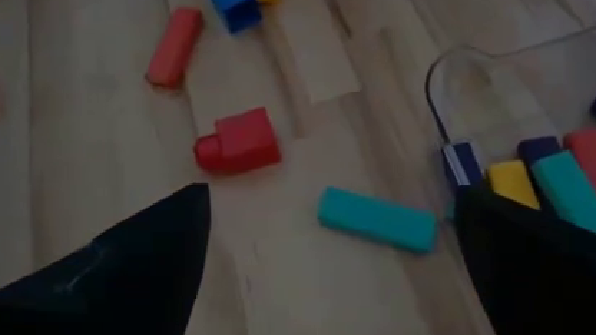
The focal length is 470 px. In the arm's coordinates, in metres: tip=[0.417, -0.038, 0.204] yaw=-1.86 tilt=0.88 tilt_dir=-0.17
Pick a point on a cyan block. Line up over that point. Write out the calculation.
Cyan block: pixel (377, 219)
Going straight down, the gripper lands at: (358, 317)
Offset right in the image ~ 0.017 m
Offset up in the image ~ 0.058 m
Image right, in the arm's axes = (cos(yaw), sin(yaw)) = (cos(-1.86), sin(-1.86)) = (-0.285, -0.958)
Image up, in the arm's axes = (-sin(yaw), cos(yaw)) = (0.958, -0.285)
Move = offset right * image right + offset up * image up = 0.017 * (-0.285, -0.958) + 0.058 * (0.958, -0.285) = (0.051, -0.033) m
New position = tip + move = (0.417, -0.038) + (0.051, -0.033) = (0.468, -0.071) m
Distance to move = sqrt(0.051**2 + (-0.033)**2) = 0.061 m
Lined up already (within 0.02 m)? 0.061 >= 0.02, so no
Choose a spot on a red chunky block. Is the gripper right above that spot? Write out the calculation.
Red chunky block: pixel (241, 141)
Going straight down, the gripper lands at: (358, 317)
Offset right in the image ~ -0.072 m
Offset up in the image ~ 0.113 m
Image right, in the arm's axes = (cos(yaw), sin(yaw)) = (cos(-1.86), sin(-1.86)) = (-0.285, -0.958)
Image up, in the arm's axes = (-sin(yaw), cos(yaw)) = (0.958, -0.285)
Move = offset right * image right + offset up * image up = -0.072 * (-0.285, -0.958) + 0.113 * (0.958, -0.285) = (0.129, 0.037) m
New position = tip + move = (0.417, -0.038) + (0.129, 0.037) = (0.546, -0.001) m
Distance to move = sqrt(0.129**2 + 0.037**2) = 0.134 m
Lined up (within 0.02 m)? 0.134 >= 0.02, so no
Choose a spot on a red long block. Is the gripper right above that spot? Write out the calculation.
Red long block: pixel (175, 47)
Going straight down, the gripper lands at: (358, 317)
Offset right in the image ~ -0.138 m
Offset up in the image ~ 0.212 m
Image right, in the arm's axes = (cos(yaw), sin(yaw)) = (cos(-1.86), sin(-1.86)) = (-0.285, -0.958)
Image up, in the arm's axes = (-sin(yaw), cos(yaw)) = (0.958, -0.285)
Move = offset right * image right + offset up * image up = -0.138 * (-0.285, -0.958) + 0.212 * (0.958, -0.285) = (0.242, 0.072) m
New position = tip + move = (0.417, -0.038) + (0.242, 0.072) = (0.659, 0.034) m
Distance to move = sqrt(0.242**2 + 0.072**2) = 0.252 m
Lined up (within 0.02 m)? 0.252 >= 0.02, so no
